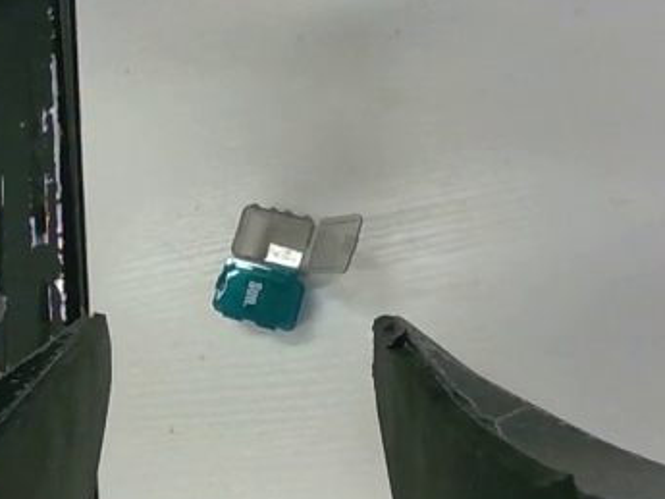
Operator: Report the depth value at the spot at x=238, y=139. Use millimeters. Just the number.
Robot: 410
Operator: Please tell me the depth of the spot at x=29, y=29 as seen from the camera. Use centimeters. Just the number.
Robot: 45.6
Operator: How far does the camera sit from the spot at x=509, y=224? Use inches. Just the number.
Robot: 14.5
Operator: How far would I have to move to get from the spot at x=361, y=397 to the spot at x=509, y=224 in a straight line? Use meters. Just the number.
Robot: 0.109
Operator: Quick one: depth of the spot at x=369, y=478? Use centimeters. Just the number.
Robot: 35.5
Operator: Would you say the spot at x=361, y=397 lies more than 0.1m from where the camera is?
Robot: Yes.
